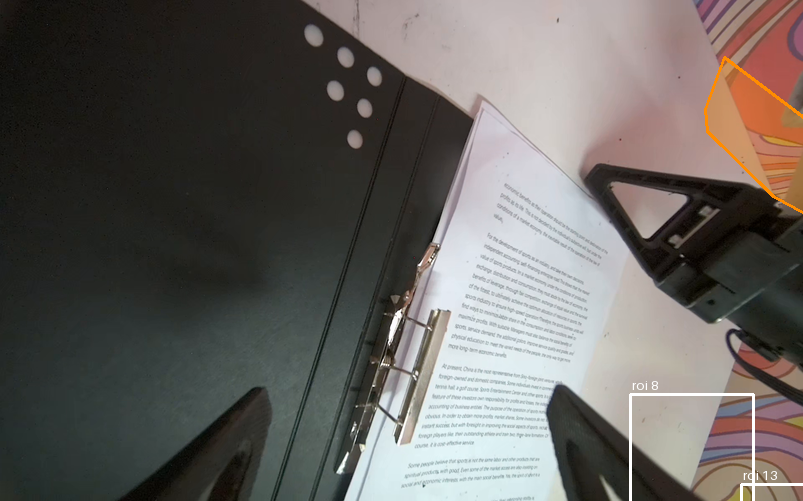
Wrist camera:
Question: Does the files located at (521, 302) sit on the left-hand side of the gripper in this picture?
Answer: no

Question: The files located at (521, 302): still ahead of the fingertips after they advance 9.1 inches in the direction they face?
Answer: no

